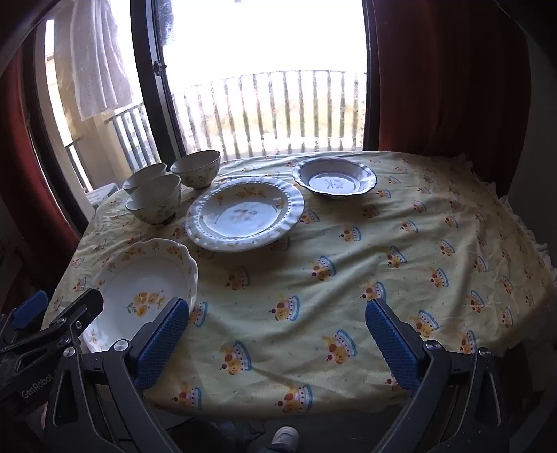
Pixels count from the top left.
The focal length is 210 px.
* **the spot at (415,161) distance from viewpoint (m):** 0.53
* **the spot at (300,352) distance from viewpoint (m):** 0.21
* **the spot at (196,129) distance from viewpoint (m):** 0.71
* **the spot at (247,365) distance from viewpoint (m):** 0.20
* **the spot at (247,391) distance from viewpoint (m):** 0.18
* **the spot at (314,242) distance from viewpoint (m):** 0.33
